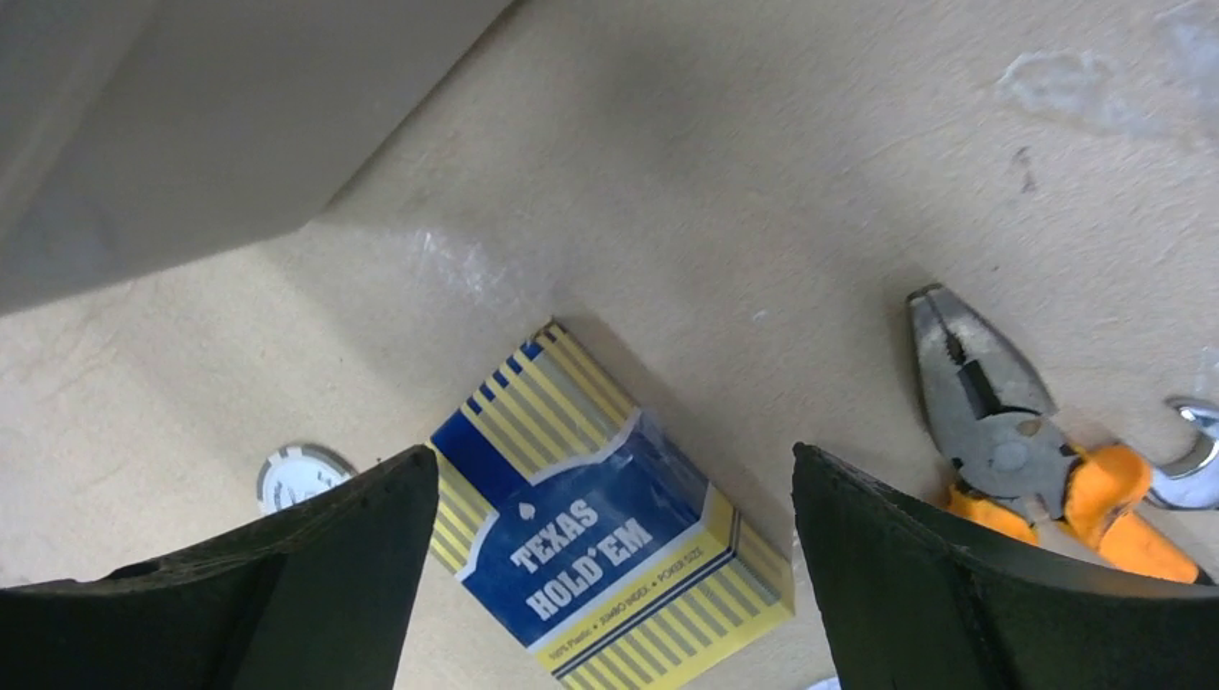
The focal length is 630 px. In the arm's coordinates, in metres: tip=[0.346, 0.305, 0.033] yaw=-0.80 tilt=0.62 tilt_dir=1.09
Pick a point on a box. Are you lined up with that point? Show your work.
Box: at (611, 554)
Where the gripper would land if it went straight down: (612, 464)
Error right in the picture ≈ 0.000 m
Error up in the picture ≈ -0.025 m
Picture right, in the arm's axes = (cos(yaw), sin(yaw)) = (cos(-0.80), sin(-0.80)) = (0.697, -0.717)
Picture up, in the arm's axes = (-sin(yaw), cos(yaw)) = (0.717, 0.697)
Move = error right × picture right + error up × picture up = 0.000 × (0.697, -0.717) + (-0.025) × (0.717, 0.697) = (-0.018, -0.017) m
New position = tip + move = (0.346, 0.305) + (-0.018, -0.017) = (0.328, 0.288) m
Distance to move = √((-0.018)² + (-0.017)²) = 0.025 m
Lined up (within 0.02 m)? 0.025 ≥ 0.02, so no
